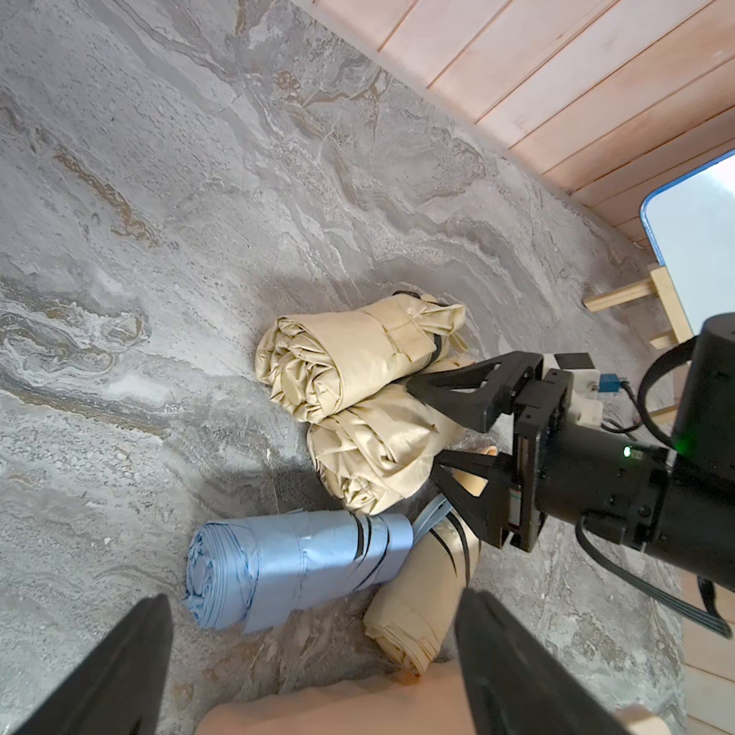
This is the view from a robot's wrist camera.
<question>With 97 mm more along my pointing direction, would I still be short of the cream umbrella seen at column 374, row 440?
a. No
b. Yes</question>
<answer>b</answer>
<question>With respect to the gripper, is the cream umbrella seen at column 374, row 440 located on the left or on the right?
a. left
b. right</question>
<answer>b</answer>
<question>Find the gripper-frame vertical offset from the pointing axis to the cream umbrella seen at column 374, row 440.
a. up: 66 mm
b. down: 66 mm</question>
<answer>b</answer>
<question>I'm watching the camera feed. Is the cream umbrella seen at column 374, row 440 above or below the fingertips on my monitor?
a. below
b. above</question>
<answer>b</answer>
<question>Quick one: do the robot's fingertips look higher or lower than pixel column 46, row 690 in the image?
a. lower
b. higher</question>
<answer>b</answer>
